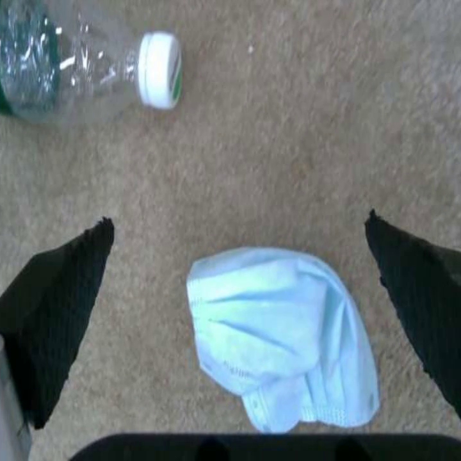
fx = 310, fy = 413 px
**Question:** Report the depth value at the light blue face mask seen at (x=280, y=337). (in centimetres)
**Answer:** Approximately 18.4 cm.

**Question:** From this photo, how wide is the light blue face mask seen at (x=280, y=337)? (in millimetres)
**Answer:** Something like 105 mm.

